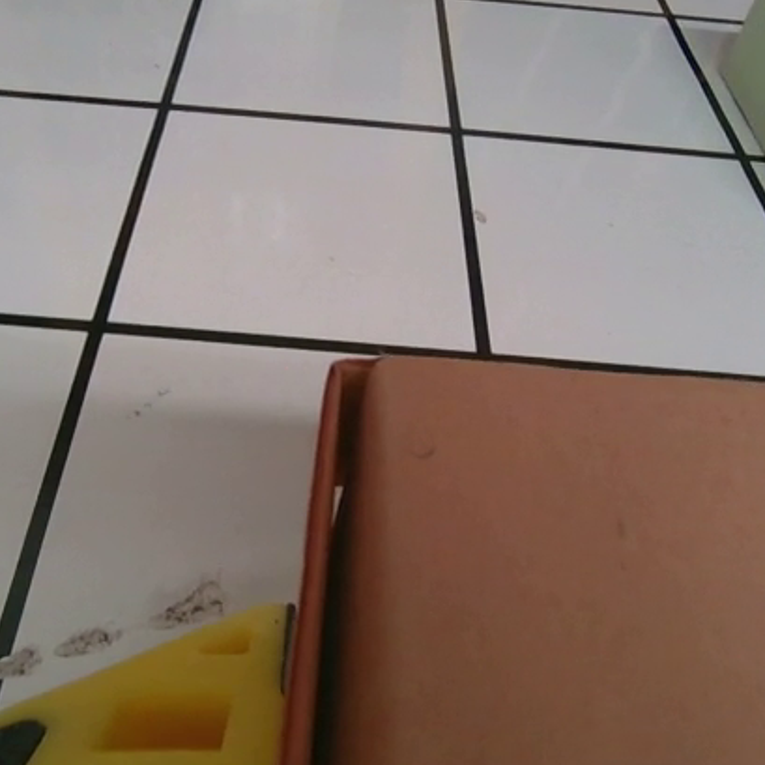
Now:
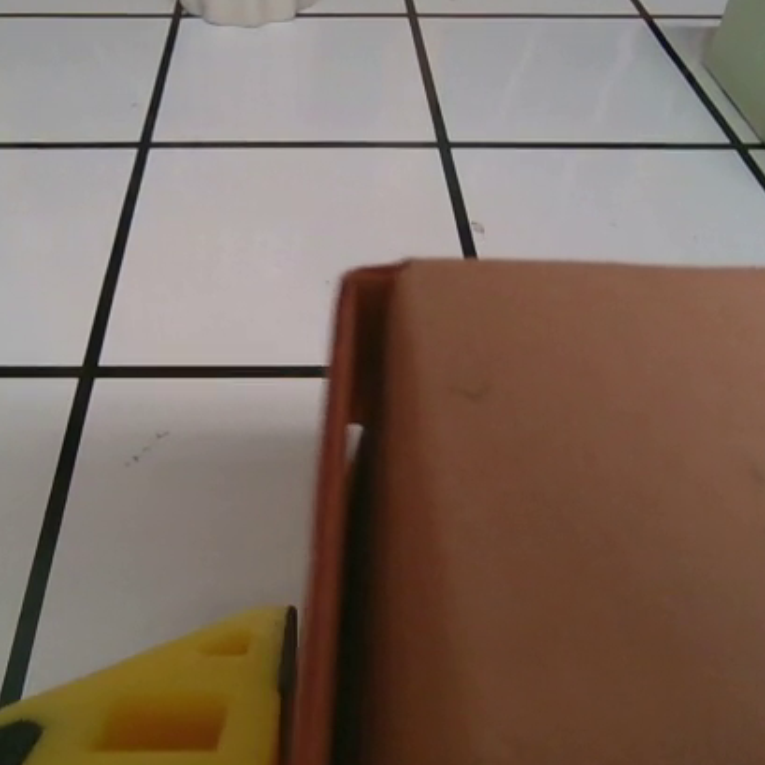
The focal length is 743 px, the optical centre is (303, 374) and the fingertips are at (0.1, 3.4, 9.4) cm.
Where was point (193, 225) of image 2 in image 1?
[207, 191]
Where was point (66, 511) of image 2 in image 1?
[69, 461]
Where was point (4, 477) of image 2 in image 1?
[12, 424]
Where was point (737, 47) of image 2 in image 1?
[752, 59]
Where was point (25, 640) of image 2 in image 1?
[24, 577]
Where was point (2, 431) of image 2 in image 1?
[12, 378]
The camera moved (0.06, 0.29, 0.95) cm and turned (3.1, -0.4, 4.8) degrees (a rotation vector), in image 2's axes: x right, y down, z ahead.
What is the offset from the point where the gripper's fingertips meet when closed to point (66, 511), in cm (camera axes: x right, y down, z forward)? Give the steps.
In image 1: (69, 461)
Lens distortion: small
Corrected for the turn = (69, 461) rotated by (-3.1, 0.4, -4.8) degrees = (83, 521)
Disparity in x = 83 - 66 = 17 px
Pixels from centre = 83 - 303 = -220 px
Depth = (focal length * move right - pixels from centre * move ahead) / disparity = (743 * 0.06 - (-220) * 0.95) / 17 = (44.58 - (-209)) / 17 = 253.58 / 17 = 14.9 cm
Right of the camera = (x - centre x) * depth / focal length = (66 - 303) * 14.9 / 743 = -4.8 cm
Down from the camera = (y - centre y) * depth / focal length = (511 - 374) * 14.9 / 743 = 2.7 cm
Offset = (right, down, depth) - fingertips = (-4.8, 2.7, 14.9) - (0.1, 3.4, 9.4) = (-4.9, -0.7, 5.5) cm
Is that point where the fingertips would close? no
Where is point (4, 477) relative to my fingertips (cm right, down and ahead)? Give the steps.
In image 1: (12, 424)
Lens distortion: small
Corrected for the turn = (12, 424) rotated by (-3.1, 0.4, -4.8) degrees = (23, 488)
Disparity in x = 23 - 4 = 19 px
Pixels from centre = 23 - 303 = -280 px
Depth = (focal length * move right - pixels from centre * move ahead) / disparity = (743 * 0.06 - (-280) * 0.95) / 19 = (44.58 - (-266)) / 19 = 310.58 / 19 = 16.3 cm
Right of the camera = (x - centre x) * depth / focal length = (4 - 303) * 16.3 / 743 = -6.6 cm
Down from the camera = (y - centre y) * depth / focal length = (477 - 374) * 16.3 / 743 = 2.3 cm
Offset = (right, down, depth) - fingertips = (-6.6, 2.3, 16.3) - (0.1, 3.4, 9.4) = (-6.7, -1.1, 6.9) cm
Is that point where the fingertips would close? no
